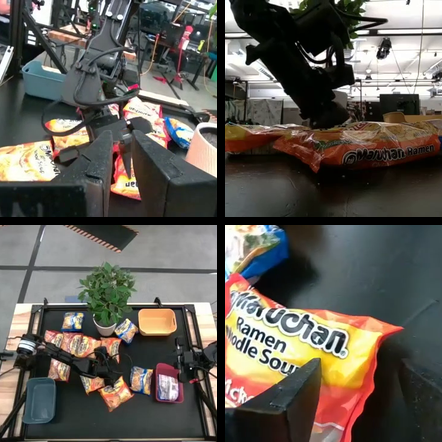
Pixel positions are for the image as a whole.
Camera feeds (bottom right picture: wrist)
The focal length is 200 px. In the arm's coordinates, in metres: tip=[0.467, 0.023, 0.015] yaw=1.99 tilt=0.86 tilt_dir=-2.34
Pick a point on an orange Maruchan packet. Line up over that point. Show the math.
Orange Maruchan packet: at (297, 352)
Spot straight below the gripper: (361, 367)
Gap right in the picture ≈ -0.028 m
Gap up in the picture ≈ 0.006 m
Picture right, in the arm's axes = (cos(yaw), sin(yaw)) = (cos(1.99), sin(1.99)) = (-0.407, 0.913)
Picture up, in the arm's axes = (-sin(yaw), cos(yaw)) = (-0.913, -0.407)
Move = gap right × picture right + gap up × picture up = -0.028 × (-0.407, 0.913) + 0.006 × (-0.913, -0.407) = (0.006, -0.028) m
New position = tip + move = (0.467, 0.023) + (0.006, -0.028) = (0.473, -0.005) m
Length of the move = √(0.006² + (-0.028)²) = 0.029 m
Lined up before moving (within 0.02 m)? 0.029 ≥ 0.02, so no
